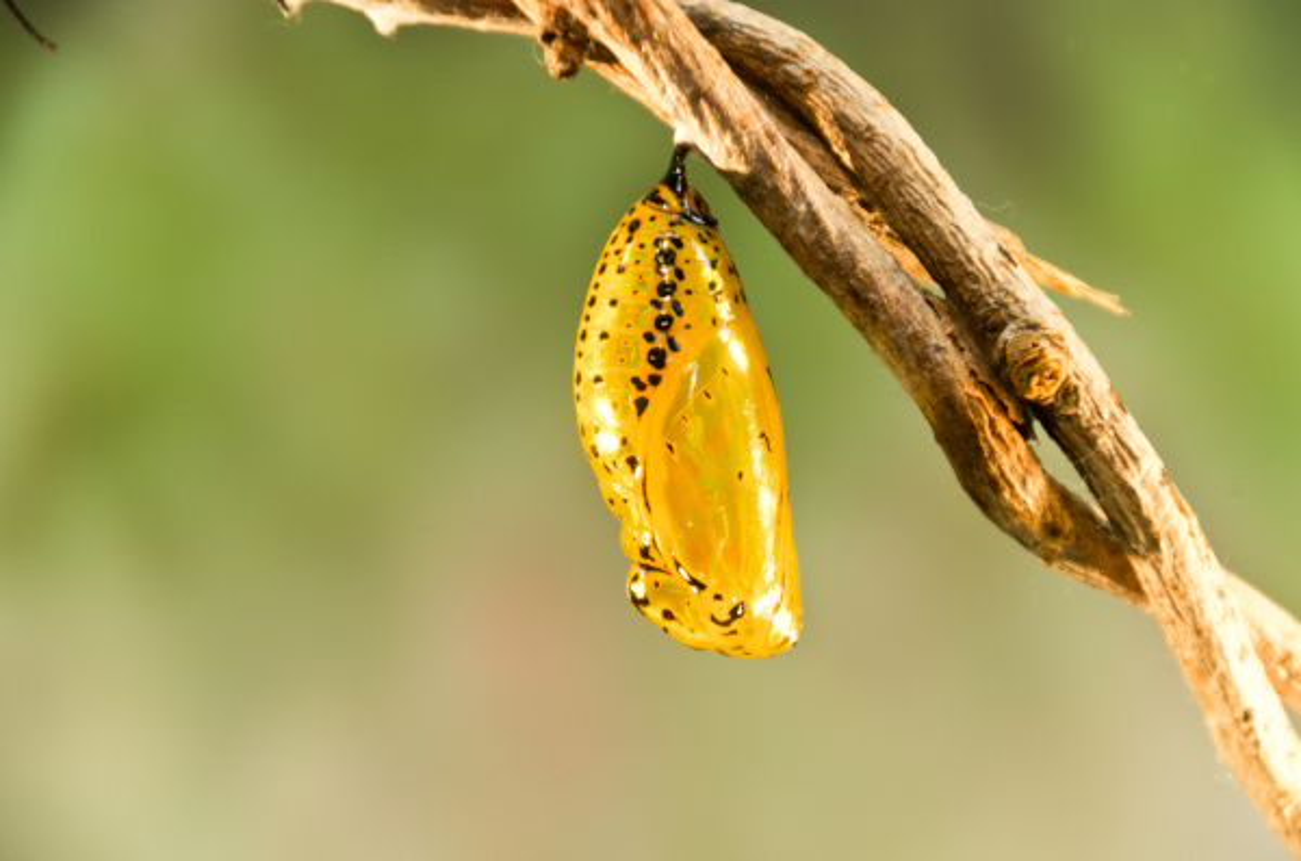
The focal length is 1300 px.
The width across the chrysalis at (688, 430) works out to 1.0 cm.
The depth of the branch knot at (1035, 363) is 6.7 cm.
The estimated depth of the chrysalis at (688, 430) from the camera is 6.7 cm.
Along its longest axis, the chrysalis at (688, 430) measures 2.6 cm.
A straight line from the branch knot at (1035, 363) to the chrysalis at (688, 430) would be 1.8 cm long.
